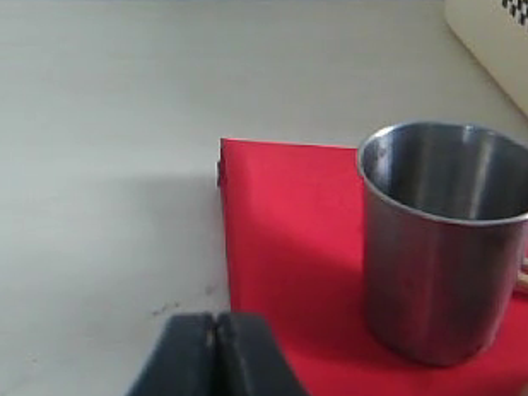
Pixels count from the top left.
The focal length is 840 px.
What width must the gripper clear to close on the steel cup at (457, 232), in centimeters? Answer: Just about 6.2 centimeters.
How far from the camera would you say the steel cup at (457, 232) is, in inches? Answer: 11.8 inches from the camera.
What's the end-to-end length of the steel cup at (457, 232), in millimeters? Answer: It measures roughly 97 millimeters.
